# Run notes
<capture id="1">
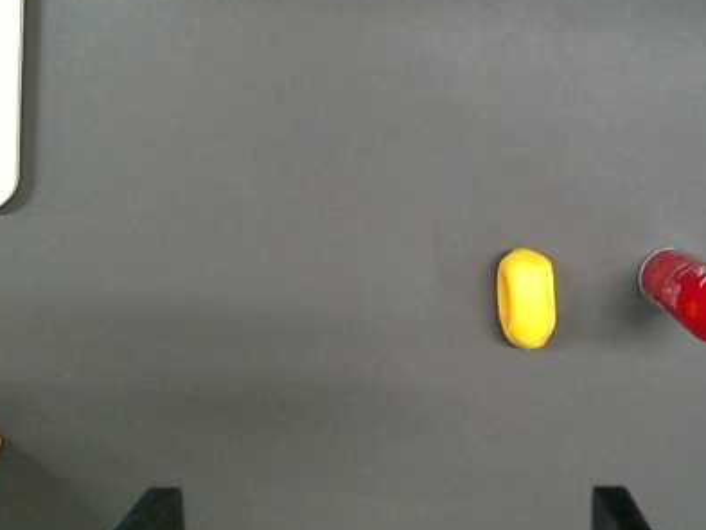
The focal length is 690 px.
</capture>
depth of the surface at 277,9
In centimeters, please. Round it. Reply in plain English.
From the viewpoint of this photo, the surface at 277,9 is 55 centimetres away.
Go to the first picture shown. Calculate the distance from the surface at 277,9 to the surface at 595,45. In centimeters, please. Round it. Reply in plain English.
Straight-line distance, the surface at 277,9 to the surface at 595,45: 25 centimetres.
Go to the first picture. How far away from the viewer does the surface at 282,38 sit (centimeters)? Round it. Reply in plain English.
In camera coordinates, the surface at 282,38 has a depth of 55 centimetres.
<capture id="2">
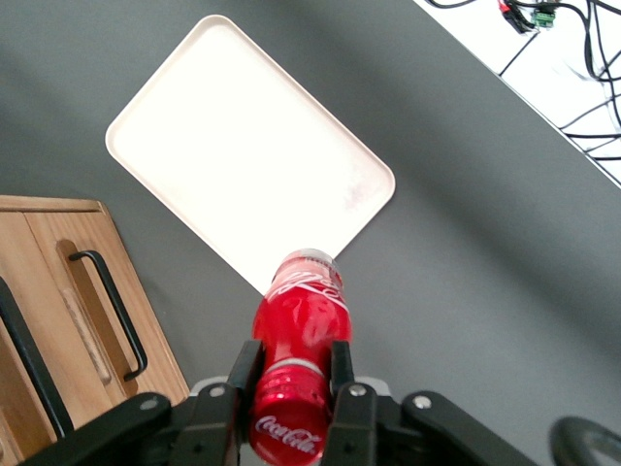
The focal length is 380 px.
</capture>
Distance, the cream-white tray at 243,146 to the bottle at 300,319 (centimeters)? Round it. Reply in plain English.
In the real scene, the cream-white tray at 243,146 and the bottle at 300,319 are separated by 45 centimetres, point to point.
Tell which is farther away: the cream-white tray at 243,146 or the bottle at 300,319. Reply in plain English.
Given the cream-white tray at 243,146 and the bottle at 300,319, the farther one from the lens is the cream-white tray.
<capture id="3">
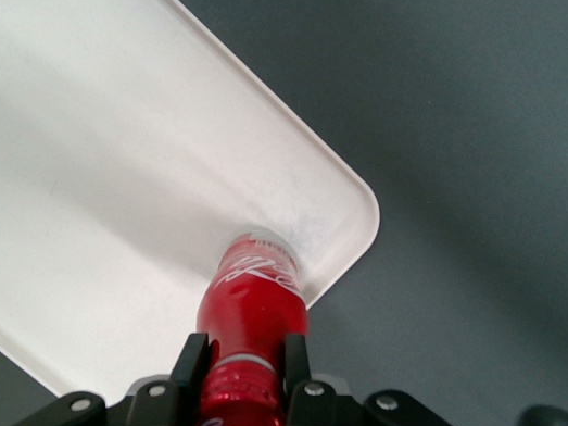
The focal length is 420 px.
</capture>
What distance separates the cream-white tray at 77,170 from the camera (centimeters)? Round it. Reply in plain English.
Looking through the camera, the cream-white tray at 77,170 is about 28 centimetres away.
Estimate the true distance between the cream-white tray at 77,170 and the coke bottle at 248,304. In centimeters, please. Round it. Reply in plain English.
The distance from the cream-white tray at 77,170 to the coke bottle at 248,304 is 19 centimetres.
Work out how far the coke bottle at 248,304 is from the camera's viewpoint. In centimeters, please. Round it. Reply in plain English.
Looking through the camera, the coke bottle at 248,304 is about 16 centimetres away.
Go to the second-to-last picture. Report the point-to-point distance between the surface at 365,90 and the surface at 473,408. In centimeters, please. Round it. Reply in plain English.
The direct distance between the surface at 365,90 and the surface at 473,408 works out to 52 centimetres.
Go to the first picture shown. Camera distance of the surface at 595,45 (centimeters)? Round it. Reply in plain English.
The camera sees the surface at 595,45 at a depth of 53 centimetres.
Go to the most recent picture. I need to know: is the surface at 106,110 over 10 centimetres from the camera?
yes
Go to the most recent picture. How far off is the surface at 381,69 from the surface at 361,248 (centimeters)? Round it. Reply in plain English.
Between the surface at 361,248 and the surface at 381,69, the distance is 13 centimetres.
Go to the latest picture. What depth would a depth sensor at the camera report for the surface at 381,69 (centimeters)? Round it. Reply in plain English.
Along the camera's viewing axis, the surface at 381,69 is 29 centimetres out.
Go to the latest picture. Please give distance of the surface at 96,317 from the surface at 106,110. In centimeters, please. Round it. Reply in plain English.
The distance separating the surface at 96,317 and the surface at 106,110 is roughly 15 centimetres.
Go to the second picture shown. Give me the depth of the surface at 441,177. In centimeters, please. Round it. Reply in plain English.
Judging by eye, the surface at 441,177 is 56 centimetres from the camera.
